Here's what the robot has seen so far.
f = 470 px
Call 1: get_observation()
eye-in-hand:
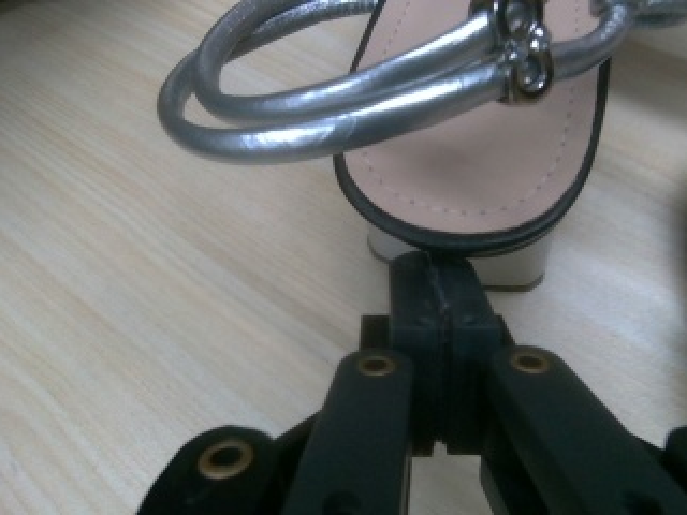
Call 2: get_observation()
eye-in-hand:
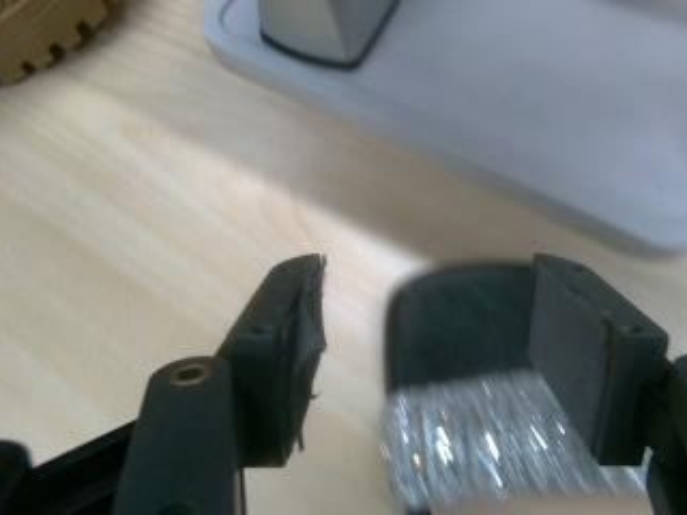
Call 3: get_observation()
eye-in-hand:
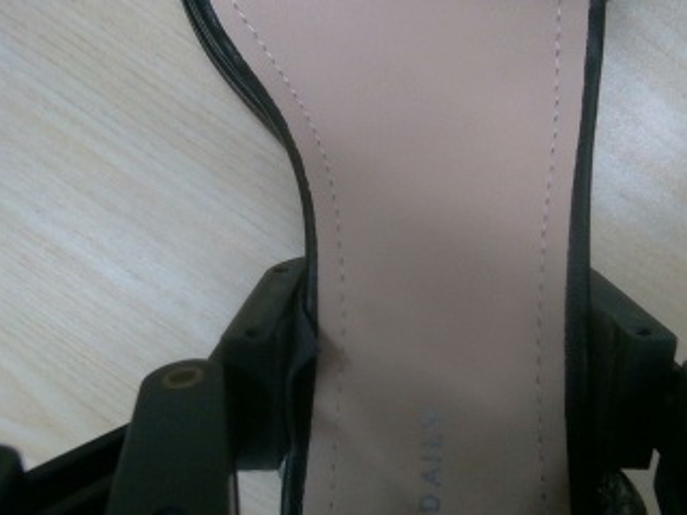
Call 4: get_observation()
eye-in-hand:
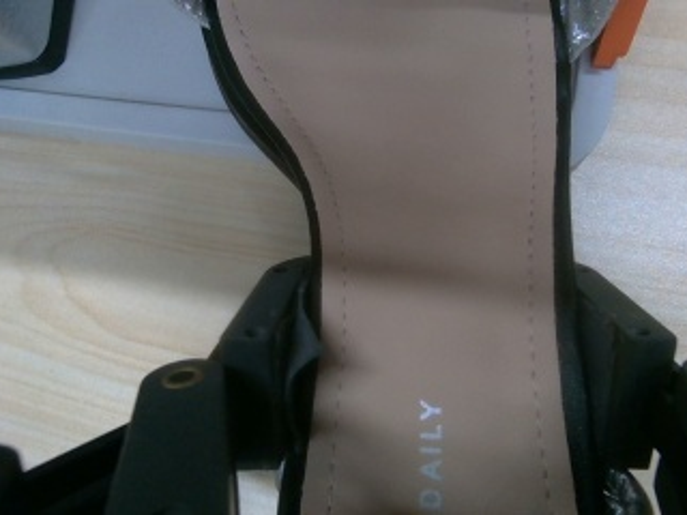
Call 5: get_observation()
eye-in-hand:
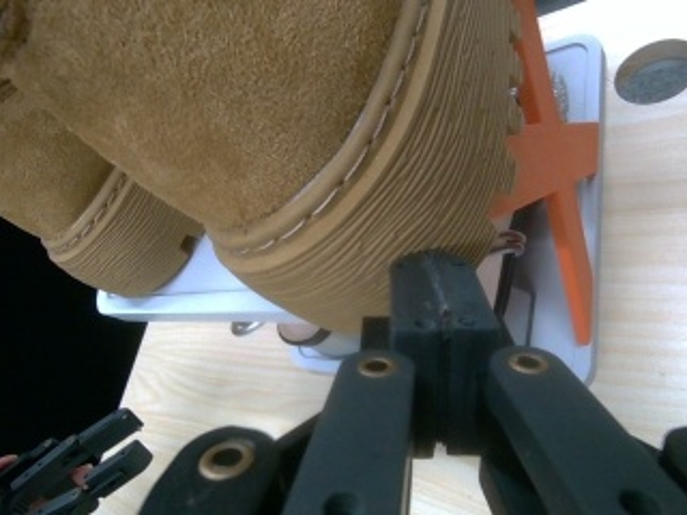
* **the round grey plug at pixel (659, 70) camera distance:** 28.2 cm
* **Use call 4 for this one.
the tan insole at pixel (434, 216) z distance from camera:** 8.0 cm
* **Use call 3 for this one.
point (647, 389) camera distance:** 6.7 cm
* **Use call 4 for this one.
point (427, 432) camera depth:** 7.5 cm
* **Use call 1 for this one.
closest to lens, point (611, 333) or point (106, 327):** Point (611, 333)
